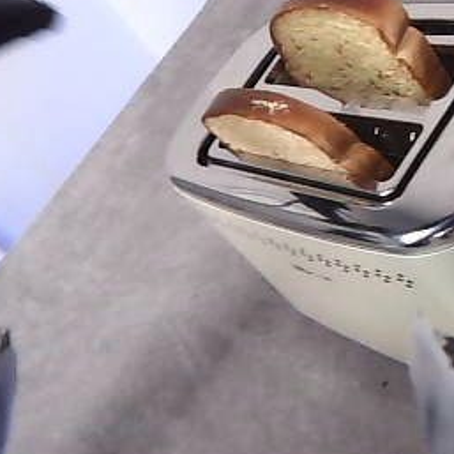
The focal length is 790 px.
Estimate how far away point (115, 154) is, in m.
0.961
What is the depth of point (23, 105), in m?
1.639
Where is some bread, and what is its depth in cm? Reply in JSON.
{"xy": [343, 37], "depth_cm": 43.9}
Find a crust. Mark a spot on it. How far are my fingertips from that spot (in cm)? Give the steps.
Where the fingertips would meet: at (218, 349), depth ≈ 13.4 cm
Crust: at (258, 105), depth ≈ 40.7 cm
Ahead = object depth - fingertip depth = 40.7 - 13.4 = 27.3 cm
Right of the fingertips ≈ 2.0 cm
Down from the fingertips ≈ -7.2 cm
Distance = √(ahead² + right² + down²) = √(27.3² + 2.0² + (-7.2)²) = 28.3 cm
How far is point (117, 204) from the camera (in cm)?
88.7
